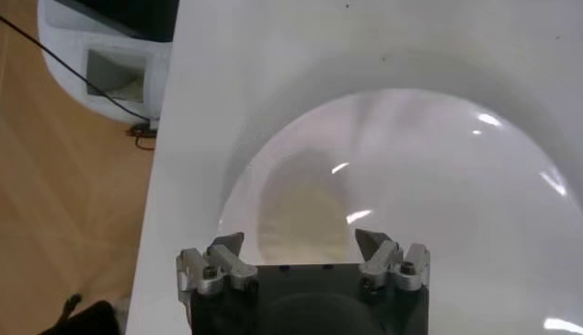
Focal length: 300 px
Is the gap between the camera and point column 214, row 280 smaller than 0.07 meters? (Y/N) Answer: N.
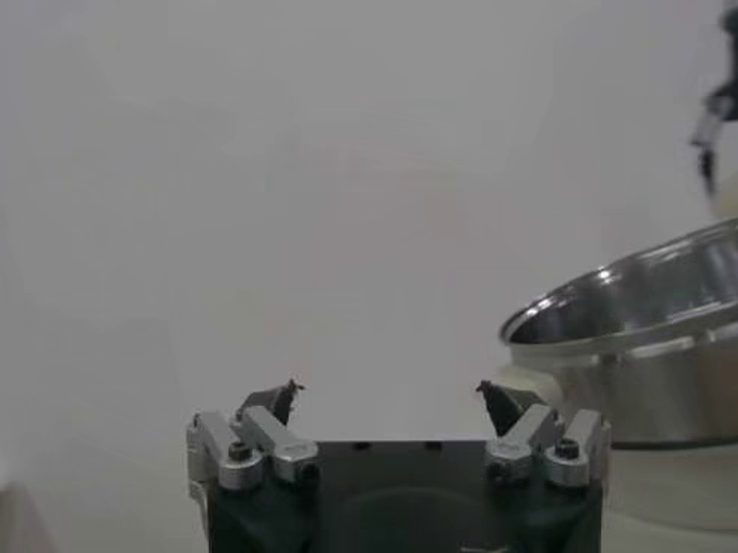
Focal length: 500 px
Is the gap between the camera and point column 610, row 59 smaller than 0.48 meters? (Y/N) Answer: N.
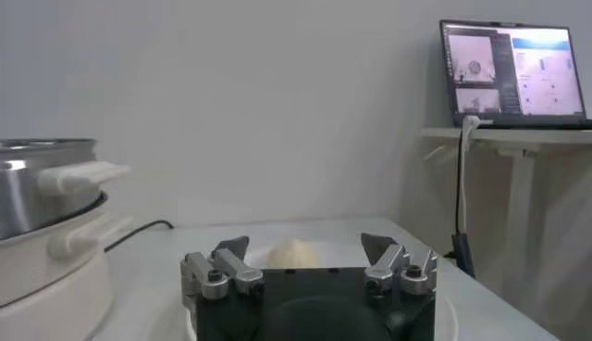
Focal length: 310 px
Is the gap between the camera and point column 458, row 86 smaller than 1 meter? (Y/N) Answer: Y.
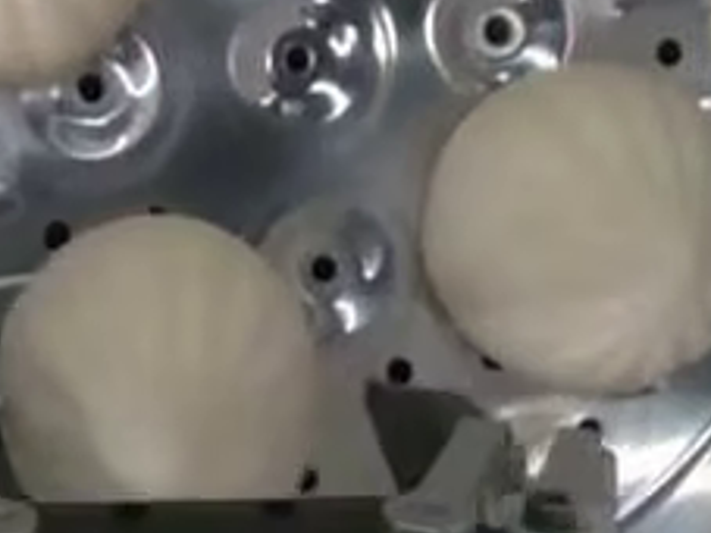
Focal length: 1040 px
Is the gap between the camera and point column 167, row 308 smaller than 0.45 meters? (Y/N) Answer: Y.
